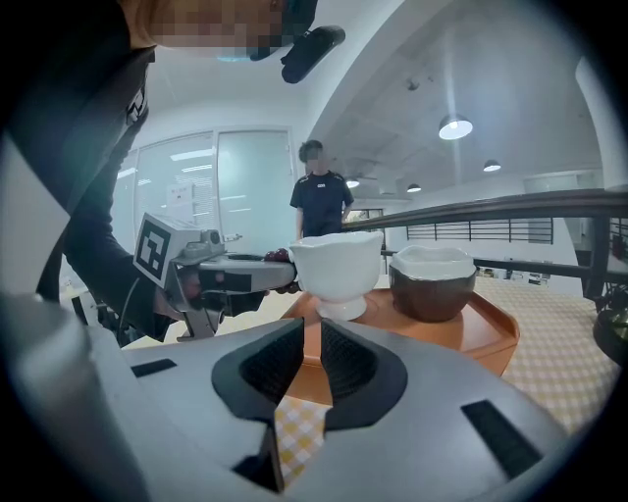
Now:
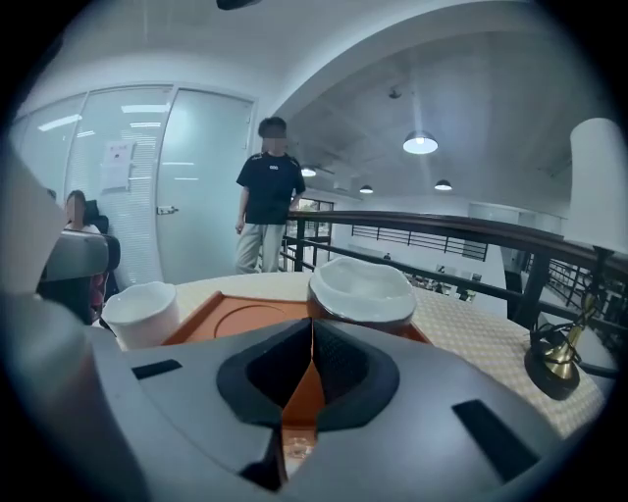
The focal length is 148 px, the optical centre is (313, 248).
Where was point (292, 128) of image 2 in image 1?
[328, 146]
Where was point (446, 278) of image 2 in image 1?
[514, 265]
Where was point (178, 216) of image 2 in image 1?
[242, 241]
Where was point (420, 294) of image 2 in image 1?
[486, 282]
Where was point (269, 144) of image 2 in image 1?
[312, 165]
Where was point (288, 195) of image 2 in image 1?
[339, 209]
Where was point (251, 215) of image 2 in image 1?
[308, 232]
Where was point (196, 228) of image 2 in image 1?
[259, 251]
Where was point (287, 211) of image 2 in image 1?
[341, 224]
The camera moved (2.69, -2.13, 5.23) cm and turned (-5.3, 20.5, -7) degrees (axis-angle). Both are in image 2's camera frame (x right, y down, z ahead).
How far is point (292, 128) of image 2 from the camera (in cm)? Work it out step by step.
Same point in image 1: (328, 146)
Lens distortion: too large to triangulate
Estimated depth ≈ 317.9 cm
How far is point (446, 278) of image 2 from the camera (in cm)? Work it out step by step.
Same point in image 1: (514, 265)
Lens distortion: too large to triangulate
Estimated depth ≈ 46.8 cm
